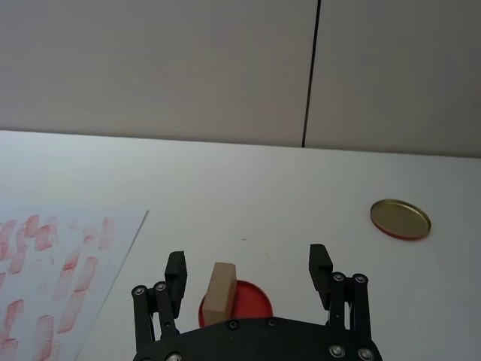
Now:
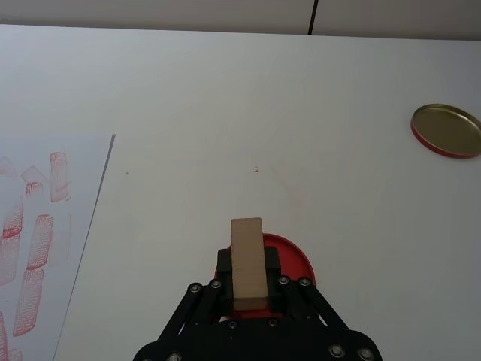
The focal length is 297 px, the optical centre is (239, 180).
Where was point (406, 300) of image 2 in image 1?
hidden
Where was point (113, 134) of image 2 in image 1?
[148, 210]
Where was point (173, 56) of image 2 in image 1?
[200, 159]
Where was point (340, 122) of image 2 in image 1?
[314, 209]
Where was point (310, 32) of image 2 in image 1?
[303, 145]
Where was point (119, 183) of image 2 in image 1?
[147, 240]
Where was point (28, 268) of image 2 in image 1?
[75, 290]
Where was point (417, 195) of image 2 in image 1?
[367, 265]
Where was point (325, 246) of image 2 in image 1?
[288, 296]
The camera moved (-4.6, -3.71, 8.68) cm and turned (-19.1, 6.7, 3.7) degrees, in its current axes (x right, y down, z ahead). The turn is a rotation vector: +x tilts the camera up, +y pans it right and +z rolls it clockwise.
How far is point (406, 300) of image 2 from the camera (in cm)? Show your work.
In image 1: hidden, so can't triangulate
Estimated depth: about 18.8 cm
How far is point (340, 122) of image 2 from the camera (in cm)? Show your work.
In image 1: (314, 209)
Lens distortion: small
With the camera's turn undone = (314, 209) rotated by (19.1, -6.7, -3.7) degrees = (278, 105)
Disparity in x = 278 - 340 = -62 px
Pixels from centre = 278 - 239 = 39 px
Depth = (focal length * move right - pixels from centre * move ahead) / disparity = (297 * (-4.6) - 39 * 8.68) / (-62) = (-1366.2 - 338.52) / (-62) = -1704.72 / (-62) = 27.5 cm
